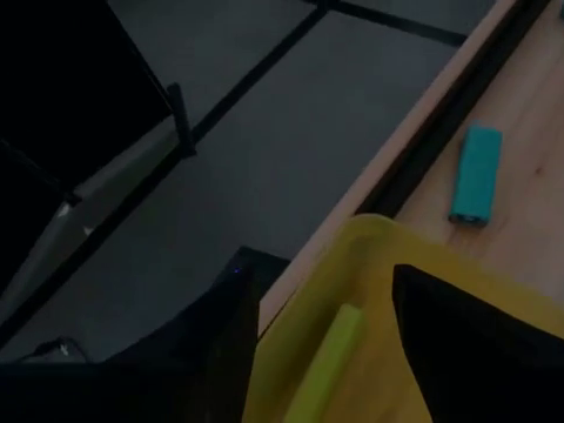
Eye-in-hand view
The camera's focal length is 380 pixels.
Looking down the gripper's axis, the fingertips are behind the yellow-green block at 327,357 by 7.6 centimeters.
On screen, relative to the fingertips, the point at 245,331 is lower.
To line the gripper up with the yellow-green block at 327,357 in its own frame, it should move 1.0 centimeters to the right and 9.2 centimeters down.
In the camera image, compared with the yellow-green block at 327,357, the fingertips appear higher.
